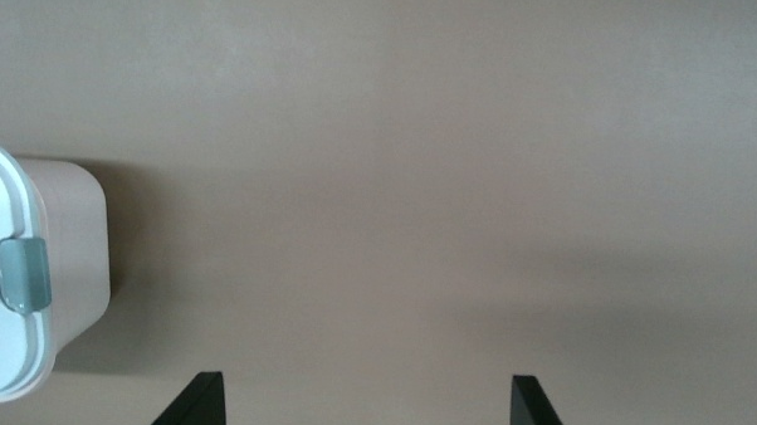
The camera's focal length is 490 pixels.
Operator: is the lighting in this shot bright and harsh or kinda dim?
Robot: it's kinda dim, with soft shadows on the surface.
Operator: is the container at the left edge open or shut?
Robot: shut, with its lid on
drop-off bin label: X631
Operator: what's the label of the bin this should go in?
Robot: X631
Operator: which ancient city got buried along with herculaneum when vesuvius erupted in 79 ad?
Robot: pompeii
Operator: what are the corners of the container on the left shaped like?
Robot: they're rounded rather than sharp.
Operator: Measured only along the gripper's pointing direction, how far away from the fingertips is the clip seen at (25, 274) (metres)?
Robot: 0.25
